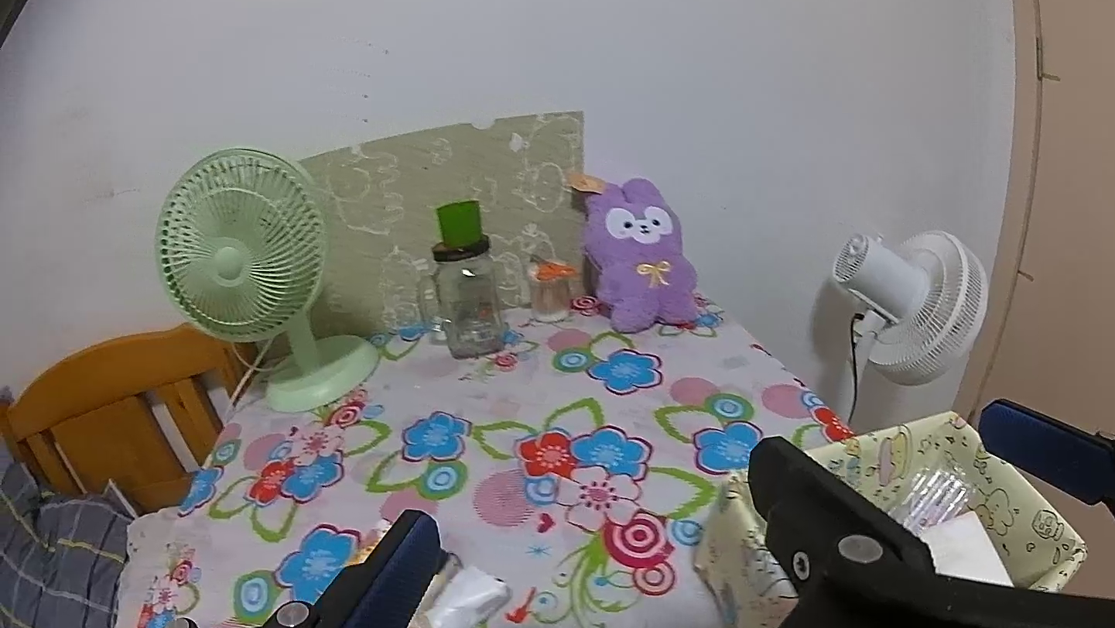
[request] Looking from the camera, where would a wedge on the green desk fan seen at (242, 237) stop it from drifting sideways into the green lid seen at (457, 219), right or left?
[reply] right
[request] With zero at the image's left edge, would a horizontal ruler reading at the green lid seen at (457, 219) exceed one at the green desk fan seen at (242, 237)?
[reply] yes
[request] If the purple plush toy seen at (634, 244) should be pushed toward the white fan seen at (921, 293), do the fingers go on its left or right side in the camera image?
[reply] left
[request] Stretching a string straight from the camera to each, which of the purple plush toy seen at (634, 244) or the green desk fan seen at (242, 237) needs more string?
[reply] the purple plush toy
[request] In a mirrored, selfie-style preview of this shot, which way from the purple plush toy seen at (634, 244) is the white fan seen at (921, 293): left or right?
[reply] left
